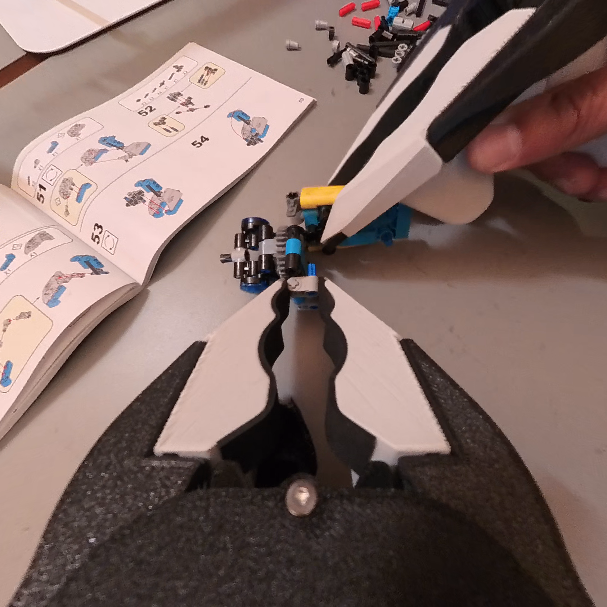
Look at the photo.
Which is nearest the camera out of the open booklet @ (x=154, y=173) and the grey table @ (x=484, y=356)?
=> the grey table
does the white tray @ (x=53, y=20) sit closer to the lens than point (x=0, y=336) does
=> no
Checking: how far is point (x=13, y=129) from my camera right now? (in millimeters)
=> 223 mm
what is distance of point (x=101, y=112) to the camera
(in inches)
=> 8 in
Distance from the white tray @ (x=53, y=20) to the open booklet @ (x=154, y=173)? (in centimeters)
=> 22 cm
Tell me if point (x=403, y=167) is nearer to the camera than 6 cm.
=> no
